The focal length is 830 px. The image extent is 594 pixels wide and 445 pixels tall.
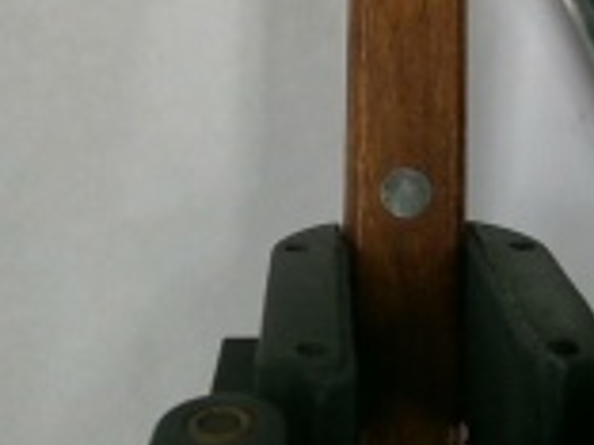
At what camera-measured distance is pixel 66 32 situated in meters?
0.128

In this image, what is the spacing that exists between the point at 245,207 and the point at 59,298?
33 millimetres

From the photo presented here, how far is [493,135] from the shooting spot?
0.123m

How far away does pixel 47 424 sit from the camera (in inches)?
5.23

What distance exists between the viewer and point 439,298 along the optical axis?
0.090 m

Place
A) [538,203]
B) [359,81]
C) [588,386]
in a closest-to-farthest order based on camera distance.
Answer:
1. [588,386]
2. [359,81]
3. [538,203]

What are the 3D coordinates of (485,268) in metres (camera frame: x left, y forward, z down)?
(-0.020, 0.085, 0.005)

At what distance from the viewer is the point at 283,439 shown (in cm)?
6.3

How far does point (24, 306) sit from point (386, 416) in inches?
2.62

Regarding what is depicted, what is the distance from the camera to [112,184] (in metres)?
0.129

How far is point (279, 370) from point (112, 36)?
0.247 ft

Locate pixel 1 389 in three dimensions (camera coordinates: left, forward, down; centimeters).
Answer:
(4.7, 13.3, 2.7)

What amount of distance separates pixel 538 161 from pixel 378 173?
0.044 m

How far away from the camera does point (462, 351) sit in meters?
0.091

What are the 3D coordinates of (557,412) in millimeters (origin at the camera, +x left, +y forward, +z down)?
(-22, 68, 16)

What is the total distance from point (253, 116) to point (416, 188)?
1.74 inches

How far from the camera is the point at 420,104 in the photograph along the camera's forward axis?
8.8cm

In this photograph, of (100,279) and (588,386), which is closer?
(588,386)

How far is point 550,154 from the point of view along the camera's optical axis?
0.123 m

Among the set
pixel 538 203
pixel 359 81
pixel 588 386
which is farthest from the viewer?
pixel 538 203

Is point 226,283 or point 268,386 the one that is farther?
point 226,283

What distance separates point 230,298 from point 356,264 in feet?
0.138

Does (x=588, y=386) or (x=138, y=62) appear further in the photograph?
(x=138, y=62)
